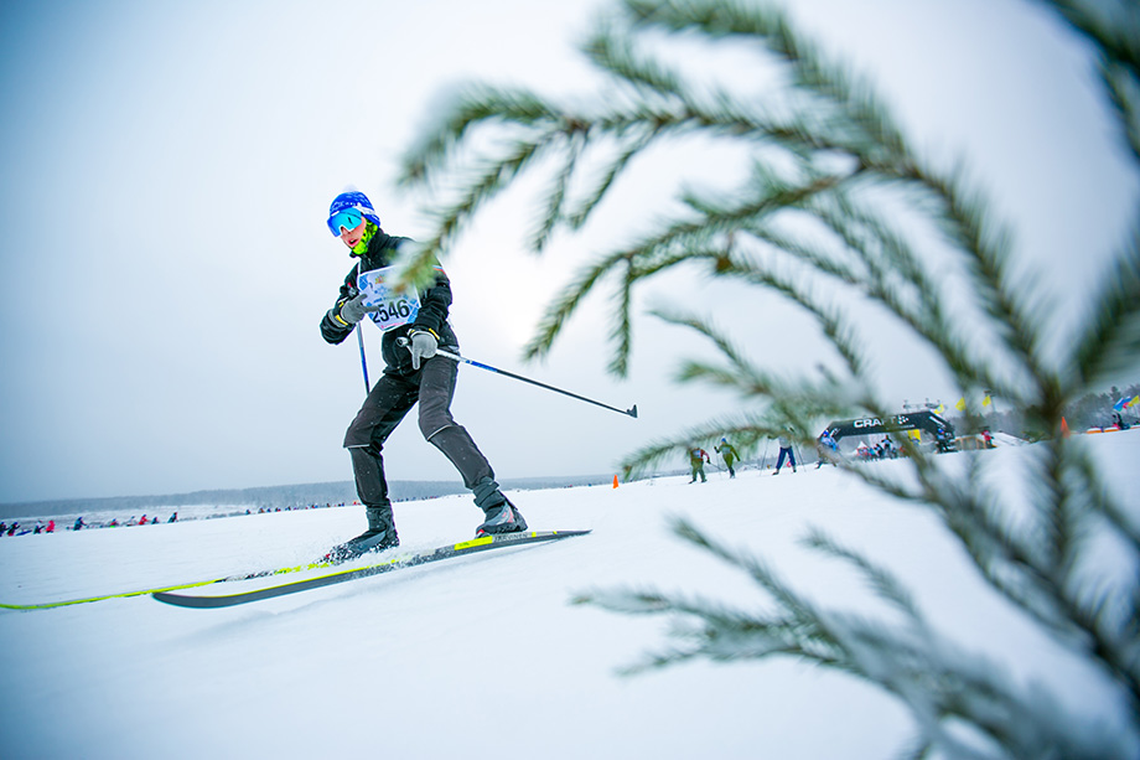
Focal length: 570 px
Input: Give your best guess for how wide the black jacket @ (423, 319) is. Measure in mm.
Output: About 575 millimetres
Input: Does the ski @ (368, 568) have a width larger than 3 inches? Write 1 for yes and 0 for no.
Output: 0
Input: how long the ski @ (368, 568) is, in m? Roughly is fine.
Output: About 1.69 metres
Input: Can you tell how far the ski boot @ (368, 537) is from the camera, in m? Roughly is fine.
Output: About 2.52 metres
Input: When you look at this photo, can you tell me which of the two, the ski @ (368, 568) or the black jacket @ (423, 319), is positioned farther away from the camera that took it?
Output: The black jacket
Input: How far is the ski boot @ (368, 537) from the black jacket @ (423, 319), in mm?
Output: About 991 millimetres
